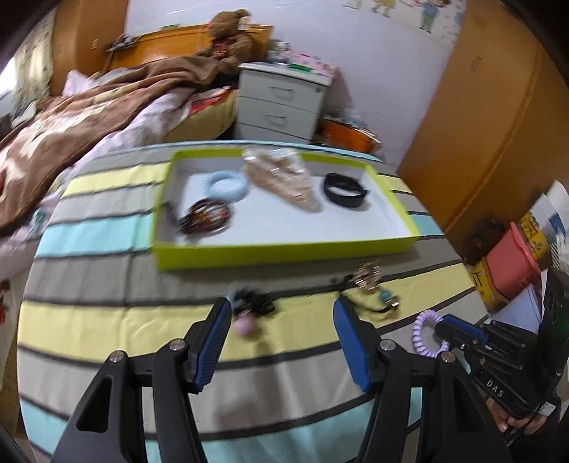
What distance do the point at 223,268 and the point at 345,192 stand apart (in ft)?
0.66

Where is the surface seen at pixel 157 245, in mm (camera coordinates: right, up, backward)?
(-91, 0, -142)

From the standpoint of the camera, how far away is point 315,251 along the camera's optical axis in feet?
0.62

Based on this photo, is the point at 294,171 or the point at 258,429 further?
the point at 294,171

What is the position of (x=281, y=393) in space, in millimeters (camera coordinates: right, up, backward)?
(0, -103, -127)

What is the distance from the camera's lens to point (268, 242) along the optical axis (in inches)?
8.14

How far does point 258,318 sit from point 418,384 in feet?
0.40

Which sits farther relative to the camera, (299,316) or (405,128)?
(405,128)

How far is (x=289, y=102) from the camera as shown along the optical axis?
0.81 metres

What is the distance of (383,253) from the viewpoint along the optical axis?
0.747 feet

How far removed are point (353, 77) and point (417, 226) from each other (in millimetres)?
1209

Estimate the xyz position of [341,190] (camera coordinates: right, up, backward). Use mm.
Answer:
(84, 76, -293)

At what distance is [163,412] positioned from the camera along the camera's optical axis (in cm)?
4.2

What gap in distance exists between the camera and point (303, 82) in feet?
2.39

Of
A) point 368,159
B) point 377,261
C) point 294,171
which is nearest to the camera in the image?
point 377,261

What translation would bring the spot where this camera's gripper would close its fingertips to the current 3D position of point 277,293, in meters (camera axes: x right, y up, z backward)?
(-0.003, -0.005, -0.047)

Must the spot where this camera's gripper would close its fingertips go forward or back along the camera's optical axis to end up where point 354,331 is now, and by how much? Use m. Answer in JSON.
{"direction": "back", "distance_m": 0.044}

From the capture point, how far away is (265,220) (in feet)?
0.73

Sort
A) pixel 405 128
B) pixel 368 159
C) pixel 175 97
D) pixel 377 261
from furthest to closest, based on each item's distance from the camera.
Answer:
pixel 405 128 > pixel 175 97 > pixel 368 159 > pixel 377 261

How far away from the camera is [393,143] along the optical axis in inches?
47.47

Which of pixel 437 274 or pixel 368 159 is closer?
pixel 437 274

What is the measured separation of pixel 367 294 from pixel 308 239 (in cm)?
8.0

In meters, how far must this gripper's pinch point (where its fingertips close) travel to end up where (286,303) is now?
0.04

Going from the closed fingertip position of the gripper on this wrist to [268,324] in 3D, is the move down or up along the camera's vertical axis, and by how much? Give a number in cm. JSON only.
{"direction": "down", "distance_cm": 2.6}

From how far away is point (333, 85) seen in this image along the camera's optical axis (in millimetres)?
1041

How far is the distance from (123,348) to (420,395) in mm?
252

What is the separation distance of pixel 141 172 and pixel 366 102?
1345 mm
